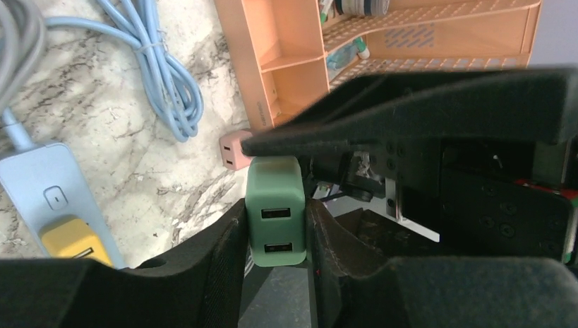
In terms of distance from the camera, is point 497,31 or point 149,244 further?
point 497,31

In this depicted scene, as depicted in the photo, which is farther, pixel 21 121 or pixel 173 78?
pixel 173 78

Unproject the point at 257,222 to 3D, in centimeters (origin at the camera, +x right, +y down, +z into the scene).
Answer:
(-1.3, 2.5, 13.0)

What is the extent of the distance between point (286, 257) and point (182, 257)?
0.068 meters

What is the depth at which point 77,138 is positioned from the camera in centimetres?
25.4

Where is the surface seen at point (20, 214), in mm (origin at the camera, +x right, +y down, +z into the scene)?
(-187, 35, 213)

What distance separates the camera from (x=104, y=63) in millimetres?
259

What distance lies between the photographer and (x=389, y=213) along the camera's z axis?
0.188 meters

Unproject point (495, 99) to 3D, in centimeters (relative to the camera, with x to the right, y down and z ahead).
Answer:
(6.8, -2.1, 9.9)

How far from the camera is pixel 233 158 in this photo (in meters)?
0.366

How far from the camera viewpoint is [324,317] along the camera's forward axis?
74 mm

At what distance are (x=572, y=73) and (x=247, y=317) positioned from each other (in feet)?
1.626

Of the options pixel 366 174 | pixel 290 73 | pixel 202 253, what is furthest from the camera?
pixel 366 174

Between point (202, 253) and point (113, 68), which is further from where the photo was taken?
point (113, 68)

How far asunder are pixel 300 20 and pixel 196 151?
0.190 metres

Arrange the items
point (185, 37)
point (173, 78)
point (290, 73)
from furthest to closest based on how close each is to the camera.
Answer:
1. point (290, 73)
2. point (185, 37)
3. point (173, 78)

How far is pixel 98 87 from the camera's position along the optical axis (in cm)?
25.9

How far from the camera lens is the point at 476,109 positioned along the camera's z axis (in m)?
0.103

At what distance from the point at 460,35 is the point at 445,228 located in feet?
1.492

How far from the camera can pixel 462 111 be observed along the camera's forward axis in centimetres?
10.6

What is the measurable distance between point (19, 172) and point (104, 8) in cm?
13.9

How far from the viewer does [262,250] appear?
5.35 inches

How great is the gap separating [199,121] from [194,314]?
12.03 inches
